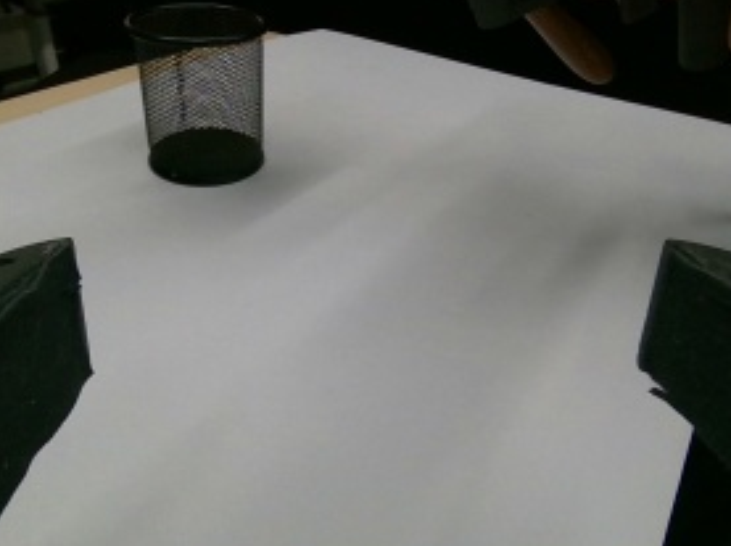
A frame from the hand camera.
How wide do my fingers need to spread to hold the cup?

Maybe 7.3 cm.

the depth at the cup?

It's about 33.0 cm away.

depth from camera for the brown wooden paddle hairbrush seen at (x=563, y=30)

30.2 cm or so.

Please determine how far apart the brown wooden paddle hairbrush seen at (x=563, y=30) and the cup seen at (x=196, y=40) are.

20.3 cm

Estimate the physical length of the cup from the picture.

Maybe 12.6 cm.

